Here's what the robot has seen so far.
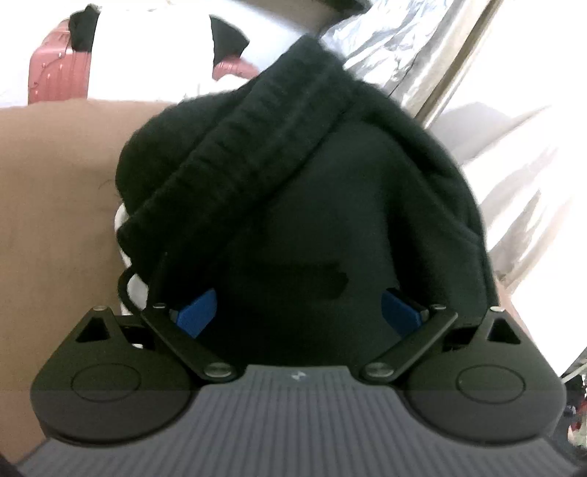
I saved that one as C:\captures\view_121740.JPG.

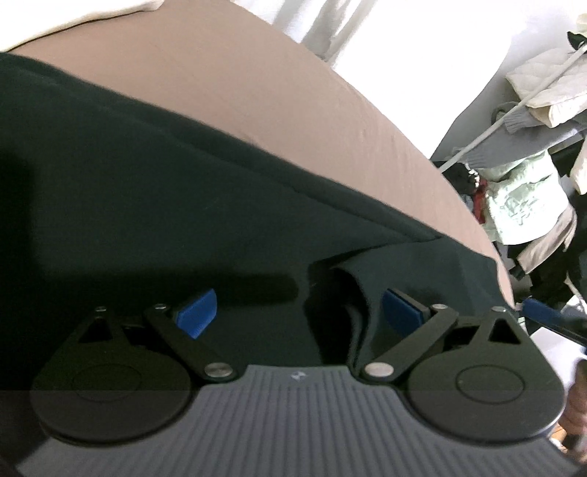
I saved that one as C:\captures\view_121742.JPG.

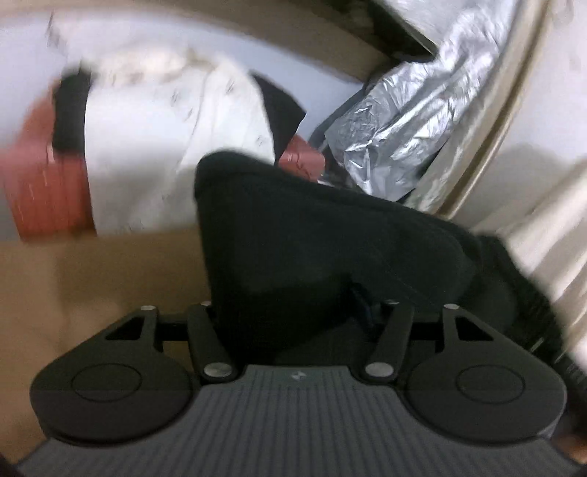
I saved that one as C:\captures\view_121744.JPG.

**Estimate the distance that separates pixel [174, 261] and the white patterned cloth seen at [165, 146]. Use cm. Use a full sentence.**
The direct distance between pixel [174, 261] and the white patterned cloth seen at [165, 146] works out to 10.1 cm.

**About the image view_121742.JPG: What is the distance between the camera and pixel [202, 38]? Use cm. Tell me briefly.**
Measured from the camera, pixel [202, 38] is 28.6 cm away.

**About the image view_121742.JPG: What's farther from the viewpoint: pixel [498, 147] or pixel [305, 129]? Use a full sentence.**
Checking pixel [498, 147] against pixel [305, 129], the farther from the camera turns out to be pixel [498, 147].

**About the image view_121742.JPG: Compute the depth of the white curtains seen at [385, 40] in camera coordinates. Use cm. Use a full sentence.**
The camera sees the white curtains seen at [385, 40] at a depth of 61.8 cm.

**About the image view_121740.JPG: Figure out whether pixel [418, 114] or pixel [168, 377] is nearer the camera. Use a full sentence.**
Between pixel [168, 377] and pixel [418, 114], the one closer to the camera is pixel [168, 377].

